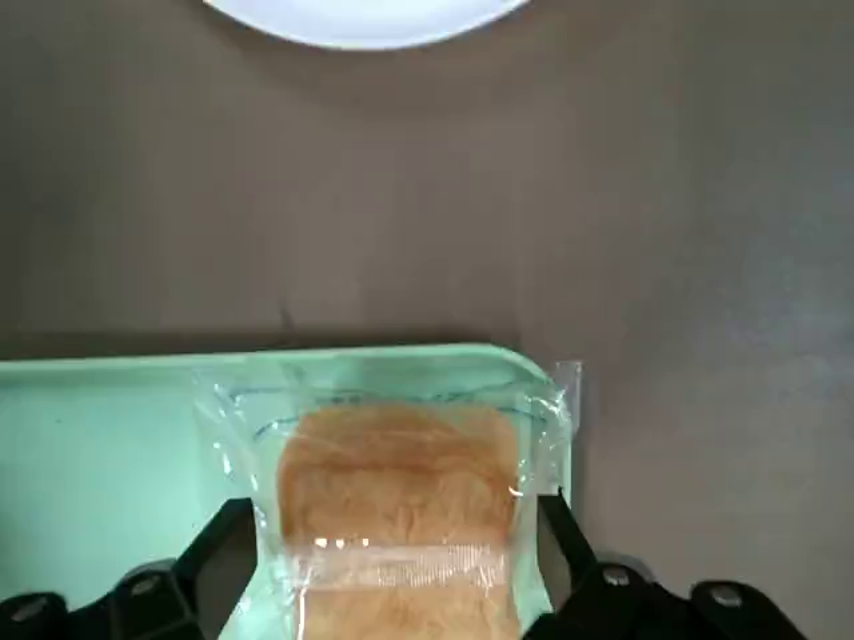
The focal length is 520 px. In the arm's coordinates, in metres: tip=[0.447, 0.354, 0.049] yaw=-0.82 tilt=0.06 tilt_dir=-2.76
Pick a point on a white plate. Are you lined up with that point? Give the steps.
White plate: at (375, 26)
Spot straight below the gripper: (404, 475)
Error right in the image ≈ -0.009 m
Error up in the image ≈ 0.146 m
Image right, in the arm's axes = (cos(yaw), sin(yaw)) = (cos(-0.82), sin(-0.82)) = (0.682, -0.731)
Image up, in the arm's axes = (-sin(yaw), cos(yaw)) = (0.731, 0.682)
Move = error right × image right + error up × image up = -0.009 × (0.682, -0.731) + 0.146 × (0.731, 0.682) = (0.101, 0.106) m
New position = tip + move = (0.447, 0.354) + (0.101, 0.106) = (0.548, 0.460) m
Distance to move = √(0.101² + 0.106²) = 0.146 m
Lined up (within 0.02 m)? 0.146 ≥ 0.02, so no
